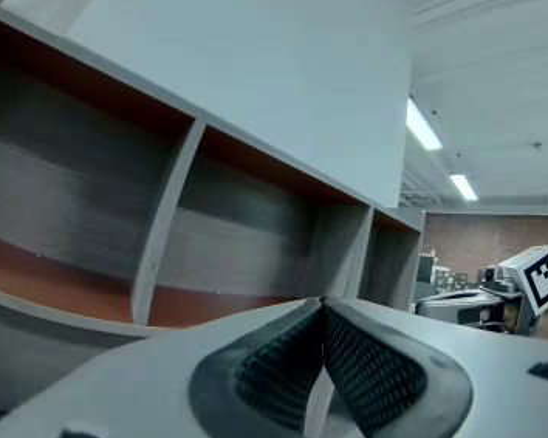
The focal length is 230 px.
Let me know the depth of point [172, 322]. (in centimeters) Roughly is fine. 24 cm
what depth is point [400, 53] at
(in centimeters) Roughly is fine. 71 cm
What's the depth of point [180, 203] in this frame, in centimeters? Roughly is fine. 35 cm
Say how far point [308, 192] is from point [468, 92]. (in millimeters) 2494 mm
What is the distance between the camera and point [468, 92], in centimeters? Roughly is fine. 161 cm
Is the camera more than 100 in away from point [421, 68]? No
